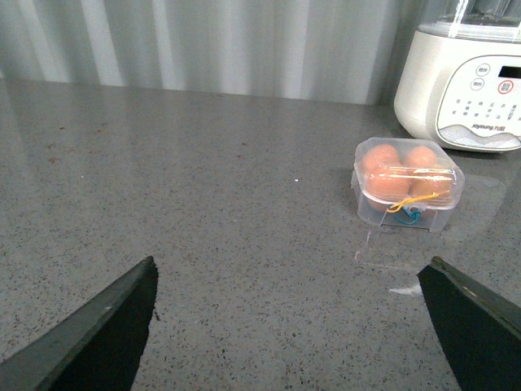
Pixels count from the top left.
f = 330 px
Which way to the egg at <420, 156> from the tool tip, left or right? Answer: right
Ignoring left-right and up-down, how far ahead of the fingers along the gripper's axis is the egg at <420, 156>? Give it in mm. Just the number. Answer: 257
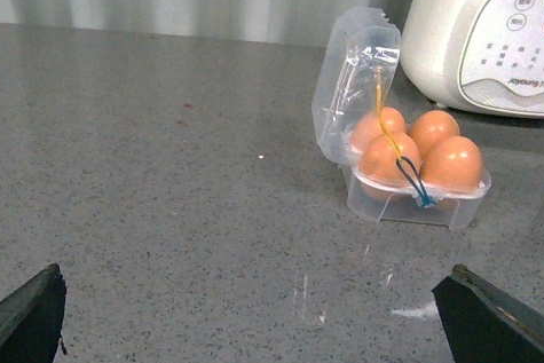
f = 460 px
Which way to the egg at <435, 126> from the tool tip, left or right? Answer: right
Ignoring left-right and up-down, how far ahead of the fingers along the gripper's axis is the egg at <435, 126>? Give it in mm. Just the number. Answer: 256
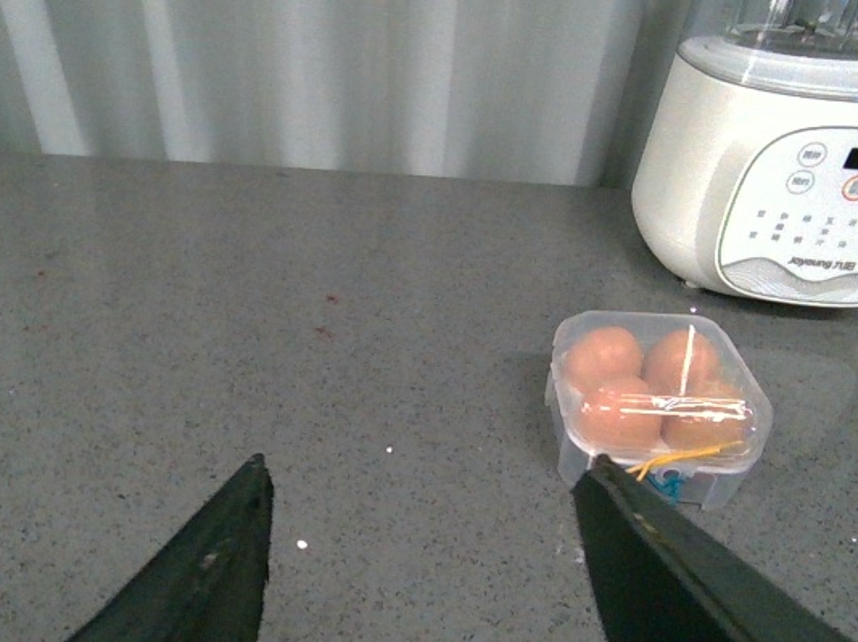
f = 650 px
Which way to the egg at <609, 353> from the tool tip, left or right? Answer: right
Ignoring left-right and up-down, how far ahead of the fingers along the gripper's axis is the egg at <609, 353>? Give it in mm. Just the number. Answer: 226
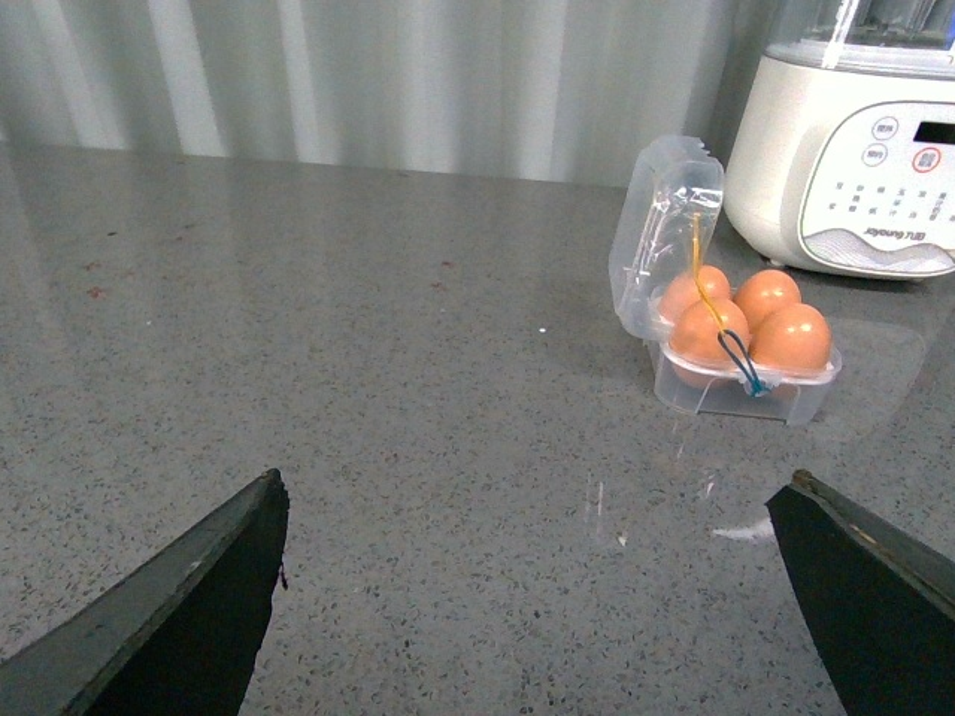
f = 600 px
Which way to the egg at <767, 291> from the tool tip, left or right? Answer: right
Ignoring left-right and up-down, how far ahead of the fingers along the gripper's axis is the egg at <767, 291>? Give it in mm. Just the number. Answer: 256
